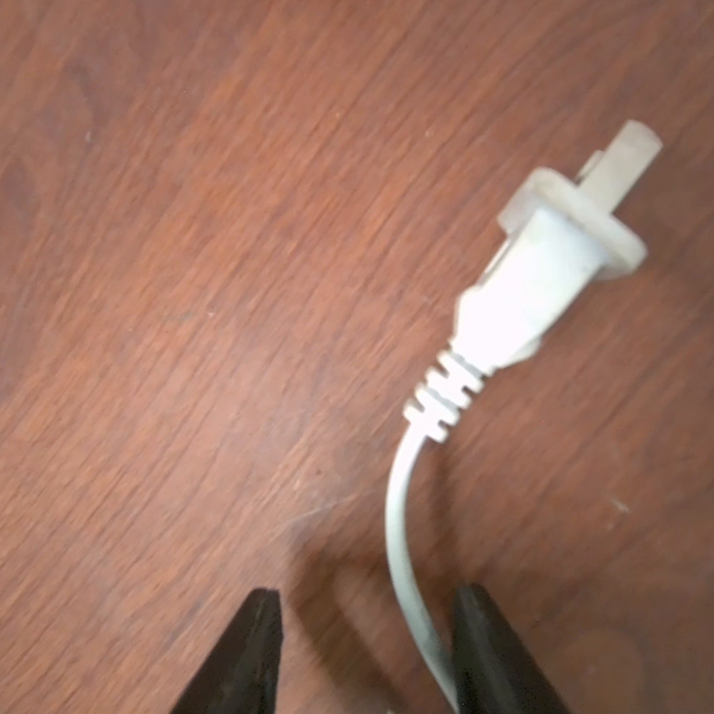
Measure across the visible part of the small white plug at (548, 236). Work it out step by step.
True span ~ 2.1 cm
Endpoints: (514, 194), (587, 283)
Apparent span = sqrt((587 - 514)**2 + (283 - 194)**2) = 115 px
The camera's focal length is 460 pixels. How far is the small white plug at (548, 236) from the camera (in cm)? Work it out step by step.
Depth = focal length * true span / apparent span = 460 * 2.1 / 115 = 8.4 cm
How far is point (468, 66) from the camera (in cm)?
9.4
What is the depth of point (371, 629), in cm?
10.0
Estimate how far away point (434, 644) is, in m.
0.093
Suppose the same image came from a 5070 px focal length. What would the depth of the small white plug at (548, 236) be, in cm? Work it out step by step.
Depth = focal length * true span / apparent span = 5070 * 2.1 / 115 = 92.6 cm
